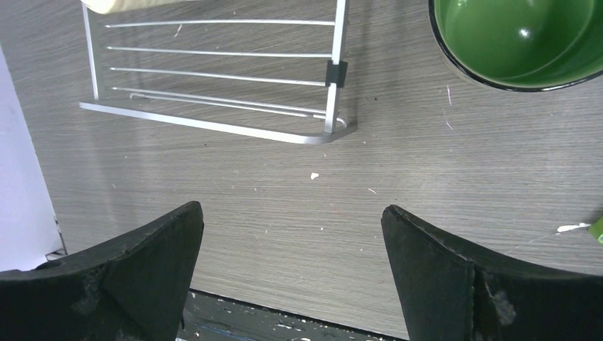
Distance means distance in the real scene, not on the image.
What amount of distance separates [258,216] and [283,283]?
9.7 centimetres

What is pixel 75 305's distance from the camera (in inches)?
2.50

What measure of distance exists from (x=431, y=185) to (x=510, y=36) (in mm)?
134

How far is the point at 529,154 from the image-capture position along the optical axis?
25.1cm

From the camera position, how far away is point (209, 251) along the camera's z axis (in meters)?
0.45

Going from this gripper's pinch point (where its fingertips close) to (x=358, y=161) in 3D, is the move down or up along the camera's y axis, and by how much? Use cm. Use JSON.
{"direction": "up", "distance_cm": 3.1}

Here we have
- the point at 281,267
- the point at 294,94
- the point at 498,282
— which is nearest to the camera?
the point at 498,282

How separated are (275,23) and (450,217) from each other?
26.1 cm

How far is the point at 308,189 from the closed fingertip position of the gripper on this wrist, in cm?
20.2

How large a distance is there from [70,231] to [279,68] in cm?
57.9

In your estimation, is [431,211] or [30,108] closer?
[431,211]

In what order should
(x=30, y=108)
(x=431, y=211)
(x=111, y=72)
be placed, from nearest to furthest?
(x=431, y=211), (x=111, y=72), (x=30, y=108)

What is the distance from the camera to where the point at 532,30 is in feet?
0.74

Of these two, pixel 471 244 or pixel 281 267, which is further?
pixel 281 267

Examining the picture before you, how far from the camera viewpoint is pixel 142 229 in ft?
0.35

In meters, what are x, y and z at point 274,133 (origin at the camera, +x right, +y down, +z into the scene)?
(-0.018, -0.031, 0.236)

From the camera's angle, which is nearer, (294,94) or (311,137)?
(311,137)

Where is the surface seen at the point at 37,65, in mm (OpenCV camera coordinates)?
(-441, -186, 516)

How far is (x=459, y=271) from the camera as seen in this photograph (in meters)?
0.08

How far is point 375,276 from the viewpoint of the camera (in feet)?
1.12

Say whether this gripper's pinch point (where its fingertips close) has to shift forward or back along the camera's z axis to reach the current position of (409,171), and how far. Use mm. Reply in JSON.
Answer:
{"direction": "forward", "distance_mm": 148}

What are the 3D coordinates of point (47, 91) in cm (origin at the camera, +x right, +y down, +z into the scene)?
(-43.1, -14.3, 52.3)

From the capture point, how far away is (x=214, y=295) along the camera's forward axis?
0.47 metres

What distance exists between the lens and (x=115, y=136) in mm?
474

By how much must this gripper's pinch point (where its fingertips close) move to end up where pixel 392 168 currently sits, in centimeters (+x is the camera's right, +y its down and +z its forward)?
(9.7, -2.4, 15.4)

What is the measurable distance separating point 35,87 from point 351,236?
0.60 metres

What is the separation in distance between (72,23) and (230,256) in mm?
414
